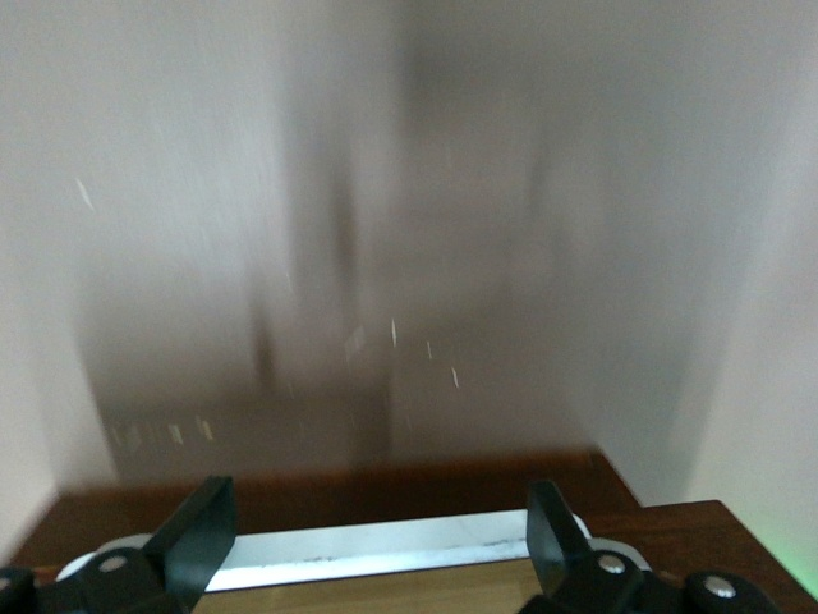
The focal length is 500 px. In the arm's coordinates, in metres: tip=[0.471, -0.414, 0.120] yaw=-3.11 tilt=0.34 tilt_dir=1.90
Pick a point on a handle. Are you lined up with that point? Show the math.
Handle: pixel (370, 550)
Where the gripper would land: (370, 340)
Gap right in the image ≈ -0.006 m
Gap up in the image ≈ -0.028 m
Image right, in the arm's axes = (cos(yaw), sin(yaw)) = (cos(-3.11), sin(-3.11)) = (-1.000, -0.032)
Image up, in the arm's axes = (-sin(yaw), cos(yaw)) = (0.032, -1.000)
Move = gap right × image right + gap up × image up = -0.006 × (-1.000, -0.032) + (-0.028) × (0.032, -1.000) = (0.005, 0.028) m
Goal = tip + move = (0.471, -0.414) + (0.005, 0.028) = (0.476, -0.386) m
Length of the move = √(0.005² + 0.028²) = 0.028 m
Lined up (within 0.02 m)? 0.028 ≥ 0.02, so no
